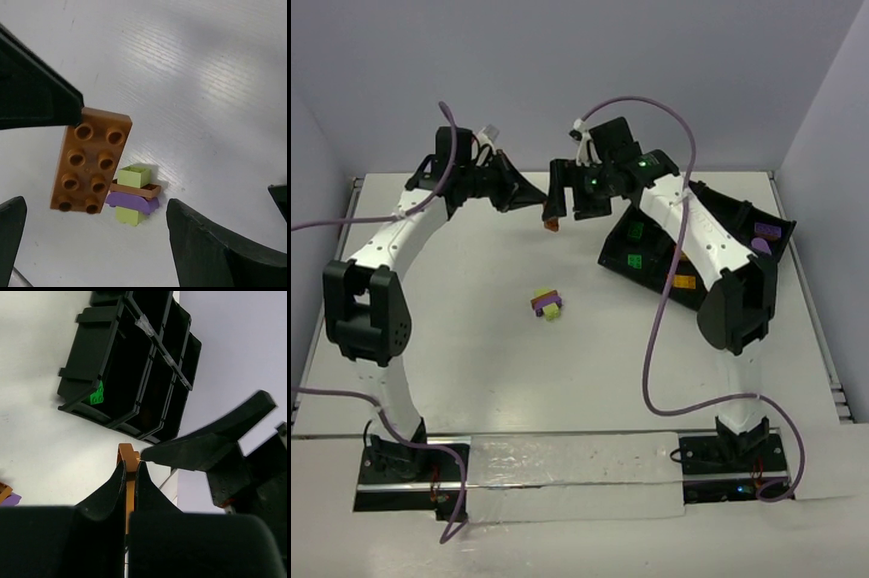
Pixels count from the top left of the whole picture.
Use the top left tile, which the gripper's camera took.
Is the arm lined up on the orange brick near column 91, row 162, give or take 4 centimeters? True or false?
True

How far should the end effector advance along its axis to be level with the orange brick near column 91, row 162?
Approx. 1.0 centimeters.

